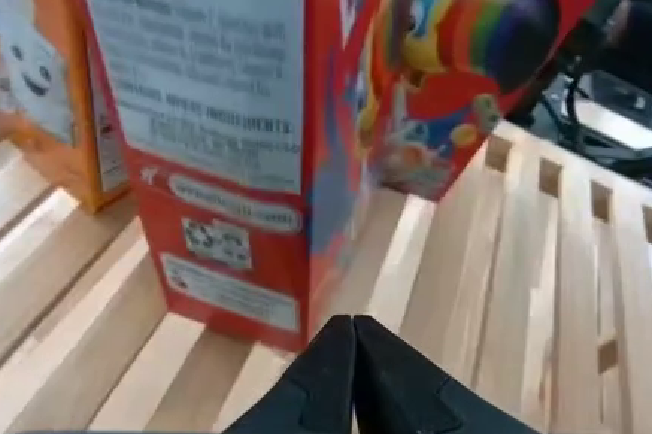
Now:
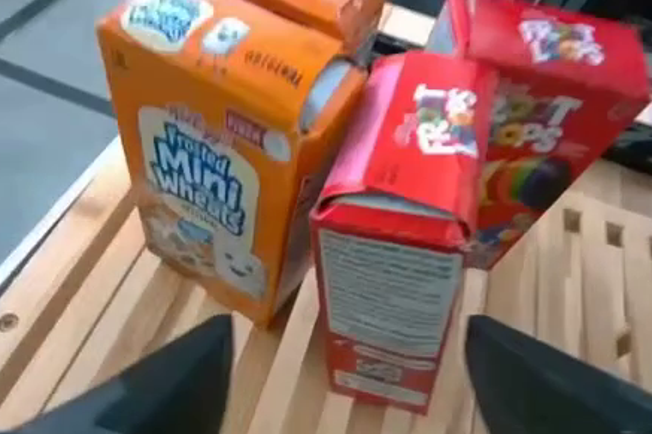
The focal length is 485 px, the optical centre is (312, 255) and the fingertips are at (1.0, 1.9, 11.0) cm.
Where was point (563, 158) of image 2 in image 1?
out of view
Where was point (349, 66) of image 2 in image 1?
out of view
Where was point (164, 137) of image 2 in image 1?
out of view
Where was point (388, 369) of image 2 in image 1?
[230, 235]
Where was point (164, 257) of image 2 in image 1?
out of view
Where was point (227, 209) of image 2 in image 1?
out of view
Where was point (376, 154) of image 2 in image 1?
out of view
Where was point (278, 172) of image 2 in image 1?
out of view
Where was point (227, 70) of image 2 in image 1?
out of view
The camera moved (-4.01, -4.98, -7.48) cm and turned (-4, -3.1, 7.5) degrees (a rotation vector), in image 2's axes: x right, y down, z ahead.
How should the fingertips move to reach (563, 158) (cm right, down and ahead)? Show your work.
In image 1: out of view, so can't triangulate
Estimated depth ~ 18.9 cm
Right of the camera = (x - centre x) * depth / focal length = (563 - 312) * 18.9 / 485 = 9.8 cm
Down from the camera = (y - centre y) * depth / focal length = (158 - 255) * 18.9 / 485 = -3.8 cm
Offset = (right, down, depth) - fingertips = (9.8, -3.8, 18.9) - (1.0, 1.9, 11.0) = (8.8, -5.7, 7.9) cm
Between the fingers? no
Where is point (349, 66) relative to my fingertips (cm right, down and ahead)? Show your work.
In image 1: out of view, so can't triangulate
Estimated depth ~ 13.9 cm
Right of the camera = (x - centre x) * depth / focal length = (349 - 312) * 13.9 / 485 = 1.1 cm
Down from the camera = (y - centre y) * depth / focal length = (66 - 255) * 13.9 / 485 = -5.4 cm
Offset = (right, down, depth) - fingertips = (1.1, -5.4, 13.9) - (1.0, 1.9, 11.0) = (0.1, -7.3, 2.9) cm
Between the fingers? no
